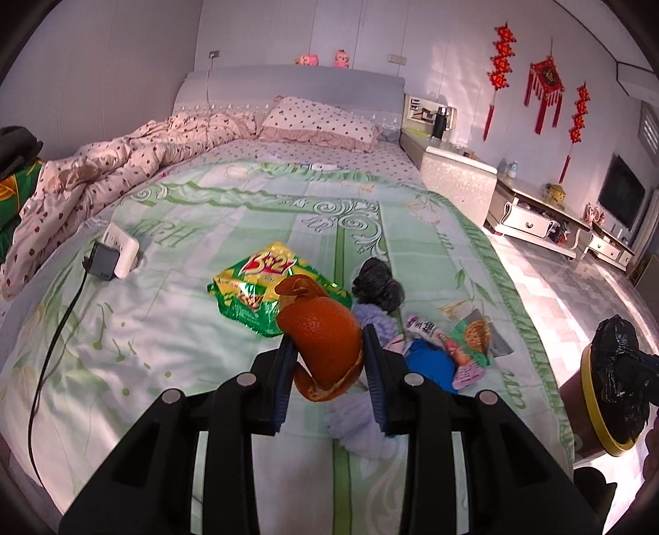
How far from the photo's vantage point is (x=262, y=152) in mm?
1165

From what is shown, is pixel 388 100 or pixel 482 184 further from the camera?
pixel 388 100

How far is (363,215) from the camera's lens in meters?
0.589

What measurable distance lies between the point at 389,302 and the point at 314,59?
7.527 ft

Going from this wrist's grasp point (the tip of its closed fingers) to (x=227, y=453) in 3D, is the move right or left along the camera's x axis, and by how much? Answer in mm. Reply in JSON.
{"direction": "left", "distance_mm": 25}

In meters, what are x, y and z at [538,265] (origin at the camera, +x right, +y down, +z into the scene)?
(1.728, -0.015, 1.582)

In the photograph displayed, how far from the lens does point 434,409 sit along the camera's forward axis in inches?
2.44

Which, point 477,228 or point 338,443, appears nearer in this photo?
point 338,443

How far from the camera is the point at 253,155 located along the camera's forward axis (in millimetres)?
1103

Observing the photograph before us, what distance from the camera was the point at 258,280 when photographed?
11.48 inches

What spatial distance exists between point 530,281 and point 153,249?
2.025m

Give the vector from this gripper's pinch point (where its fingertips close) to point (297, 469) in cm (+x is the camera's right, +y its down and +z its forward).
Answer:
(-3.0, 15.0, 4.5)

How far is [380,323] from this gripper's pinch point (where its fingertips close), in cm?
17.0

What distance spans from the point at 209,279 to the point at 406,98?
2.071m

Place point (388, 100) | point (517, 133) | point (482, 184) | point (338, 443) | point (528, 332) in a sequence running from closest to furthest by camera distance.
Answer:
point (338, 443) → point (528, 332) → point (482, 184) → point (388, 100) → point (517, 133)

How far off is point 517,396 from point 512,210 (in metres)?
1.989

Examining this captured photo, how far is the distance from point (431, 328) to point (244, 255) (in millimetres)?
329

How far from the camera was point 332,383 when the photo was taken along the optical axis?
10.7 cm

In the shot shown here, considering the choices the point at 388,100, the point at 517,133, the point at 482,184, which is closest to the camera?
the point at 482,184

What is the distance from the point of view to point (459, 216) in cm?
62.3

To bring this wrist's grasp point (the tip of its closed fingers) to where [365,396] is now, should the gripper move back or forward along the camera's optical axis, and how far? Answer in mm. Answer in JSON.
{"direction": "forward", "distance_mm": 81}

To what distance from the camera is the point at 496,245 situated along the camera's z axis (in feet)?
5.554

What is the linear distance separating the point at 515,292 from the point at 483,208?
0.992 m

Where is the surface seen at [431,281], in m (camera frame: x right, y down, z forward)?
(0.175, 0.025, 0.419)

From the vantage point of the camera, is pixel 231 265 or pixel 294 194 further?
pixel 294 194

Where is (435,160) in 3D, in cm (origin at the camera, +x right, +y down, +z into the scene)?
(52.9, -54.2, 112.1)

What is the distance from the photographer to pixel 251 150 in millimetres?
1193
